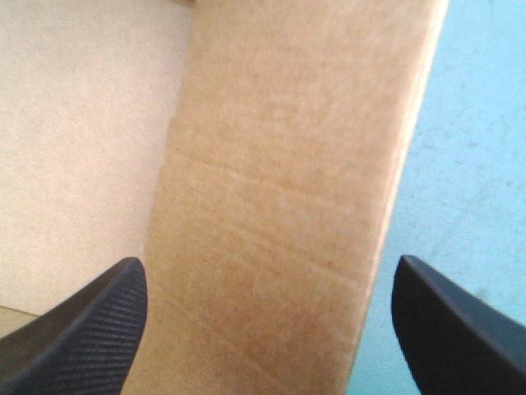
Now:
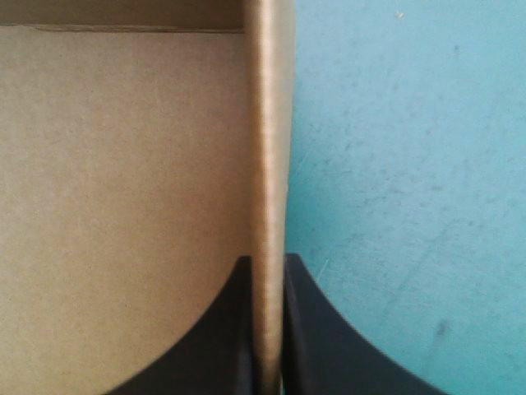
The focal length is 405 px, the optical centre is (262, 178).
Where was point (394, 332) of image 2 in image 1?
hidden
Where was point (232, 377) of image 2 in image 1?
on the gripper
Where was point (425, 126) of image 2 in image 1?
[460, 79]
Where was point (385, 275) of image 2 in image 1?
[417, 238]
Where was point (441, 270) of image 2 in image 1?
[478, 233]
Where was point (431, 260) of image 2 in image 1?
[466, 222]
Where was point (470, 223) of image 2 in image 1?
[508, 183]
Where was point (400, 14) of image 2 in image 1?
out of view
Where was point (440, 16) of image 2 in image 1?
out of view
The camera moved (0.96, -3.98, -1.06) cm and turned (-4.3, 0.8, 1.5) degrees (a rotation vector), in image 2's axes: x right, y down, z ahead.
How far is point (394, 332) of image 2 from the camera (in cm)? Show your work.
Match in image 1: hidden, so can't triangulate
Estimated depth: about 22.3 cm
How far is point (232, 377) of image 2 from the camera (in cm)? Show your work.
Match in image 1: it moves with the camera, so can't triangulate
Estimated depth: about 6.4 cm
